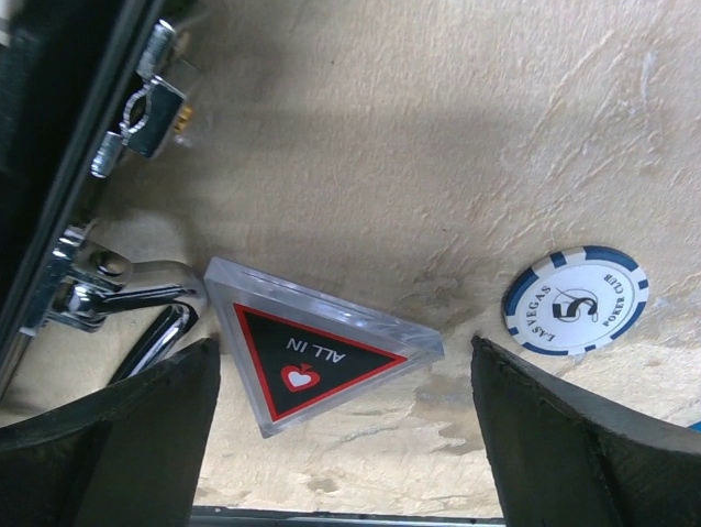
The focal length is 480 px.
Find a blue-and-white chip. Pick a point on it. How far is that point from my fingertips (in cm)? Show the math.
Where the fingertips would meet: pixel (344, 354), depth ≈ 14.8 cm
Blue-and-white chip: pixel (576, 298), depth ≈ 13.6 cm
Forward = object depth − fingertip depth = 13.6 − 14.8 = -1.2 cm
Right of the fingertips ≈ 6.7 cm
Down from the fingertips ≈ -1.8 cm
Total distance = √(forward² + right² + down²) = √((-1.2)² + 6.7² + (-1.8)²) = 7.0 cm
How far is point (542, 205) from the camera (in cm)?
12.1
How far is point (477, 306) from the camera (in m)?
0.141
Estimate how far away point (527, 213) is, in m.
0.122
